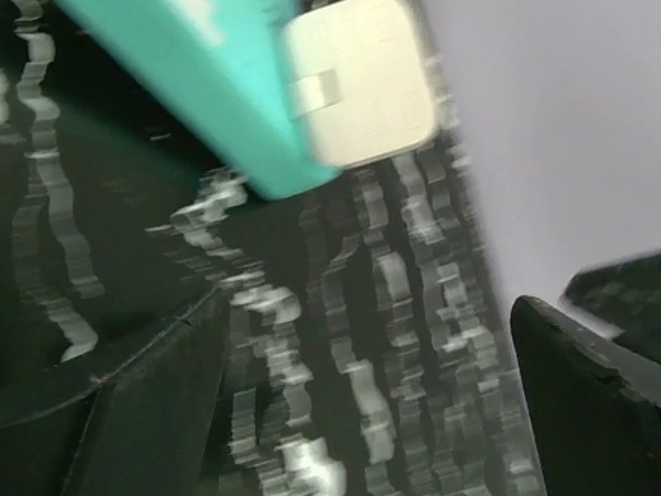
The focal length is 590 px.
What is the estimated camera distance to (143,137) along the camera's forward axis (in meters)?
0.23

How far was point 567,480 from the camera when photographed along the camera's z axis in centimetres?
10.7

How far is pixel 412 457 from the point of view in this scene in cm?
31.9

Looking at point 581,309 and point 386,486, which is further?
point 386,486

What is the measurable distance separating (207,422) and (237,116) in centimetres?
12.9

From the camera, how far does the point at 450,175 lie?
17.05 inches

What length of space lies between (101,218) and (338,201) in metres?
0.14

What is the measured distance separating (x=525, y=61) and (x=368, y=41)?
0.956ft

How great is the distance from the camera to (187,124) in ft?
0.81

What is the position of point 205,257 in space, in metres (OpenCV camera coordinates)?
(-0.049, 0.004, 0.240)

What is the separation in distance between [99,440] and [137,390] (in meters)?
0.01

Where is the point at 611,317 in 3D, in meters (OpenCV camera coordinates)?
(0.092, 0.023, 0.188)

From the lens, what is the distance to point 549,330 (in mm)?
119

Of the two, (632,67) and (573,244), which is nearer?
(632,67)

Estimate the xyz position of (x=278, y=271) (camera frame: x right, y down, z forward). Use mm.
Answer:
(-23, 11, 271)

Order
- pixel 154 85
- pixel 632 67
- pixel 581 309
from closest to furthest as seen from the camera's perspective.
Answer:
pixel 581 309 < pixel 154 85 < pixel 632 67

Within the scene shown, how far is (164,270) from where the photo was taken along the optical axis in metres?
0.22

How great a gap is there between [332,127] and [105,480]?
18.0 centimetres

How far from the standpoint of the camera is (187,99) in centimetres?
22.2

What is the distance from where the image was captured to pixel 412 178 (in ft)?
1.26

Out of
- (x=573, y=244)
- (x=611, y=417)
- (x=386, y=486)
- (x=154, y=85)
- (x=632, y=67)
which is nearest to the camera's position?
(x=611, y=417)

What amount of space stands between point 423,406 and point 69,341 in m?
0.21

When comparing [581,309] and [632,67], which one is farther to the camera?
[632,67]
